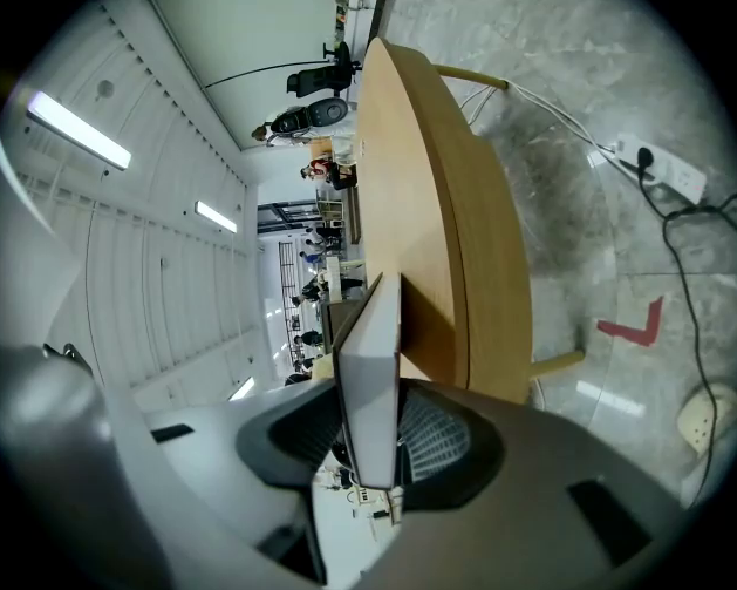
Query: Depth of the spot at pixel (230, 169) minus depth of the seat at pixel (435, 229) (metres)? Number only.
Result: 2.38
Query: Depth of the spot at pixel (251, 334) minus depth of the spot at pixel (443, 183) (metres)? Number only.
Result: 3.08
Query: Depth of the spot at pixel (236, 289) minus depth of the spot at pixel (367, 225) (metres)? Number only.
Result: 2.40
